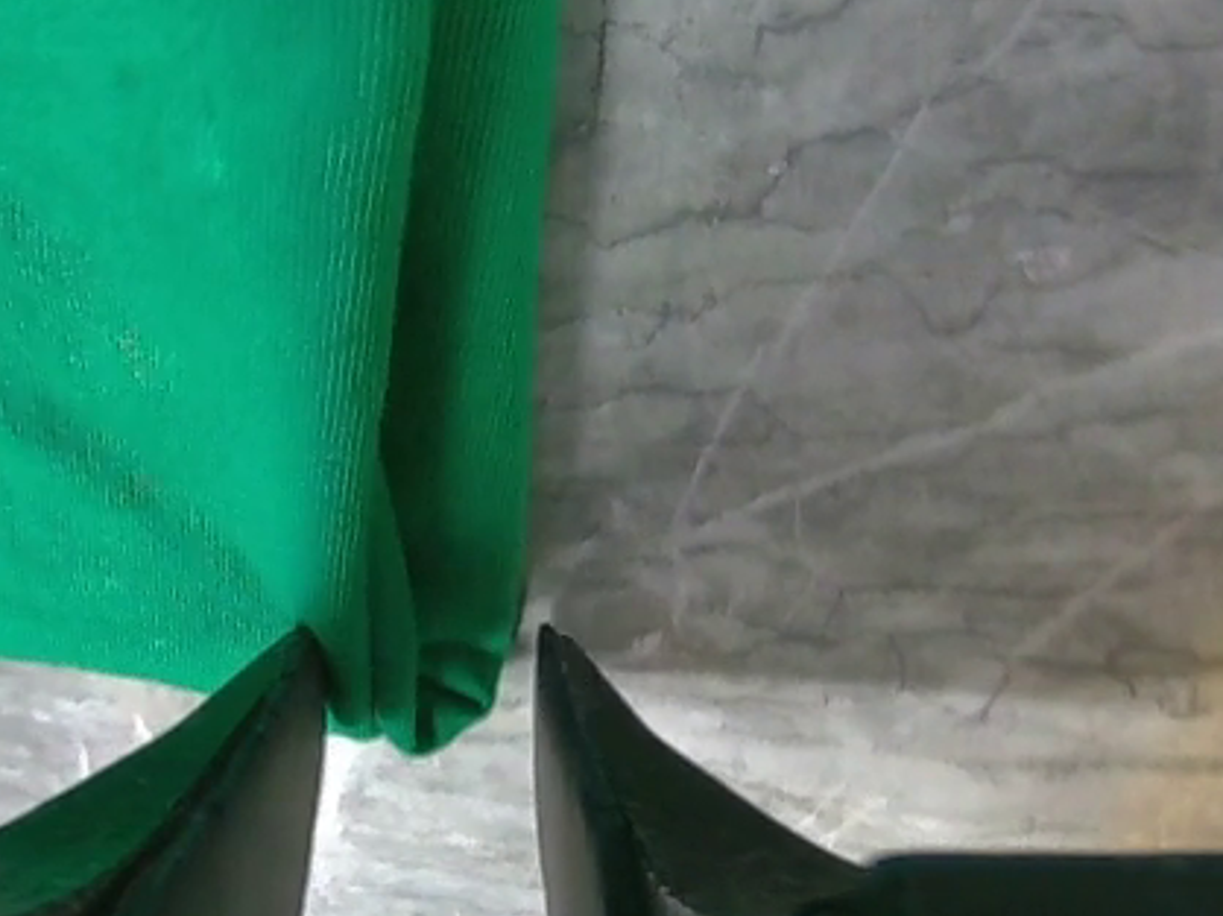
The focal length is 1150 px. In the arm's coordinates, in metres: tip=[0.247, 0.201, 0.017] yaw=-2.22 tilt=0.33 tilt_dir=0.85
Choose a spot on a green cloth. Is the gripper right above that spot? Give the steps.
Green cloth: at (24, 206)
Spot straight below the gripper: (427, 658)
Error right in the picture ≈ -0.040 m
Error up in the picture ≈ 0.060 m
Picture right, in the arm's axes = (cos(yaw), sin(yaw)) = (cos(-2.22), sin(-2.22)) = (-0.605, -0.797)
Picture up, in the arm's axes = (-sin(yaw), cos(yaw)) = (0.797, -0.605)
Move = error right · picture right + error up · picture up = -0.040 · (-0.605, -0.797) + 0.060 · (0.797, -0.605) = (0.072, -0.004) m
Target = tip + move = (0.247, 0.201) + (0.072, -0.004) = (0.319, 0.197) m
Length of the move = √(0.072² + (-0.004)²) = 0.072 m
Lined up (within 0.02 m)? 0.072 ≥ 0.02, so no
